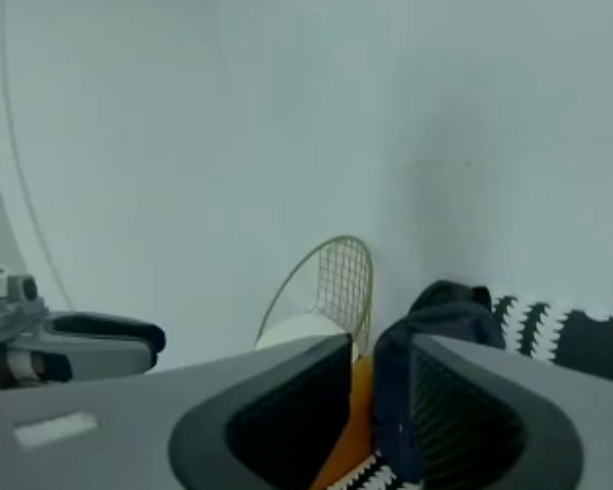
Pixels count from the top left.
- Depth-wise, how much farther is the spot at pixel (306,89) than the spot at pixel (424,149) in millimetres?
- approximately 253 mm
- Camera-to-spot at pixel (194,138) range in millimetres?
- approximately 1205 mm
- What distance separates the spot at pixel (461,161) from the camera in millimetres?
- approximately 507 mm
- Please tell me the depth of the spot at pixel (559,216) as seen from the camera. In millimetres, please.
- approximately 382 mm
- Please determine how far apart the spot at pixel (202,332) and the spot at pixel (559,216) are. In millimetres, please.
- approximately 1331 mm
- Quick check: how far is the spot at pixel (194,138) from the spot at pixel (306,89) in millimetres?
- approximately 601 mm
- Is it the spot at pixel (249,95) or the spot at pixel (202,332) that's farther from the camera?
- the spot at pixel (202,332)
